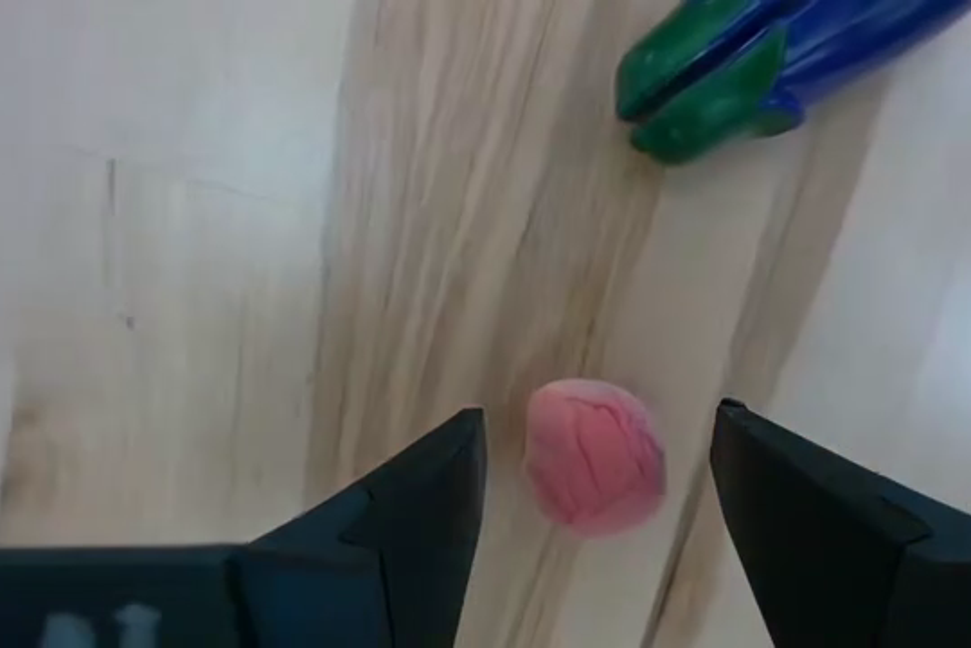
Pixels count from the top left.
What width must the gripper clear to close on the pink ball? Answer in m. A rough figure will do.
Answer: About 0.03 meters.
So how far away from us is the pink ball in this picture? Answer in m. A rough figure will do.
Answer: About 0.11 meters.
